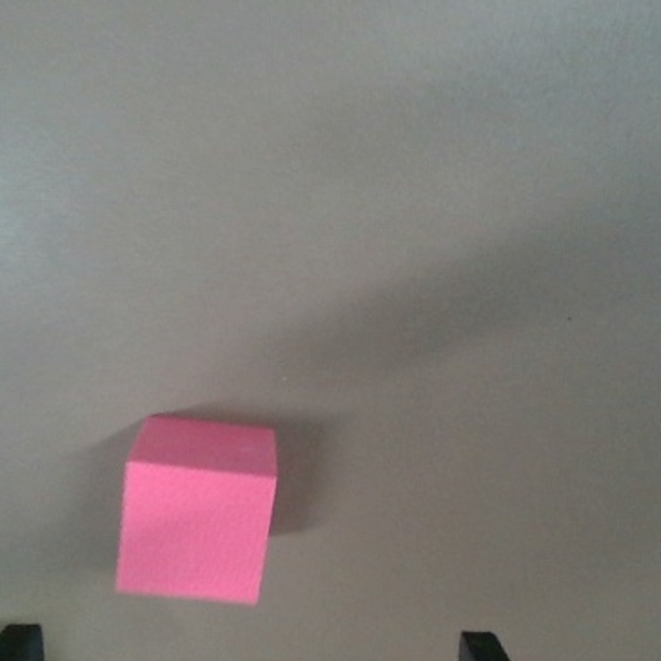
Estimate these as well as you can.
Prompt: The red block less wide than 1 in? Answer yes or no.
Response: no

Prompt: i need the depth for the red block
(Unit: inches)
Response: 11.3

